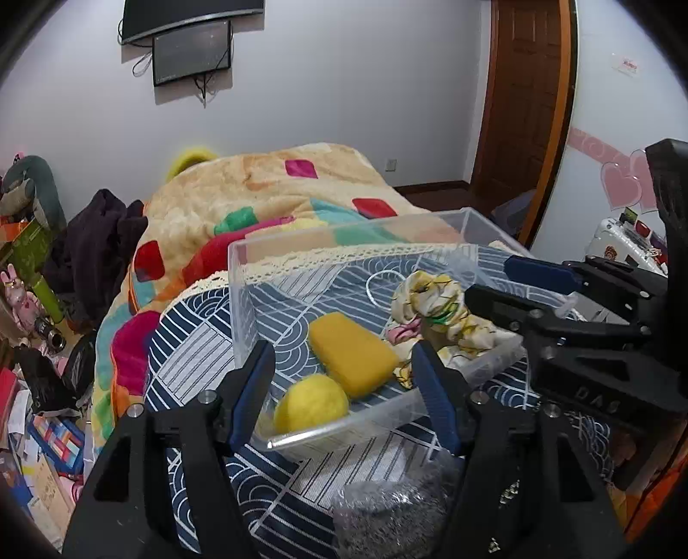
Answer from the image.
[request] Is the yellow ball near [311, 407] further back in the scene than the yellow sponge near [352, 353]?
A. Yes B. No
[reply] B
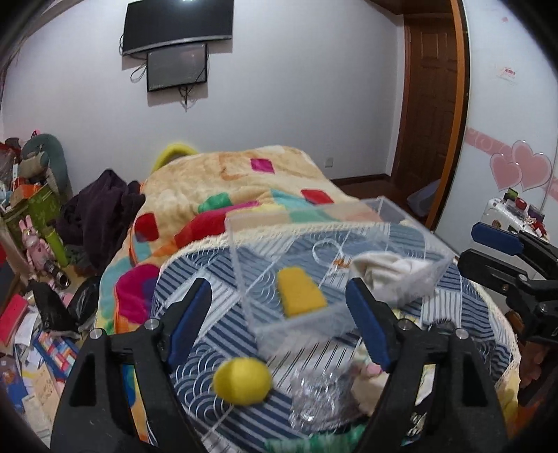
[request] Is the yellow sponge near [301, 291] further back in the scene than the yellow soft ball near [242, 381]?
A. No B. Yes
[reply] B
